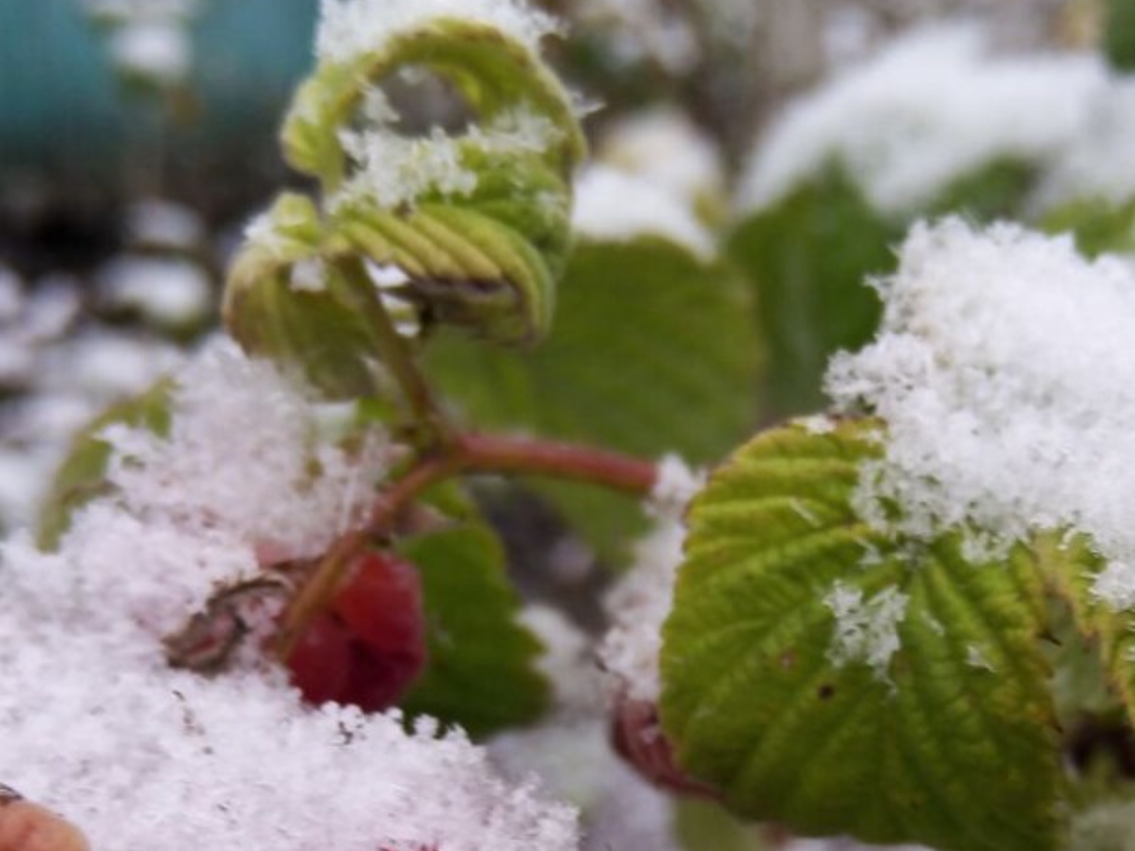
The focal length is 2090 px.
camera to the red plant stem at <441, 471> distance pls
Give it in centimeters. Around 11.0 cm
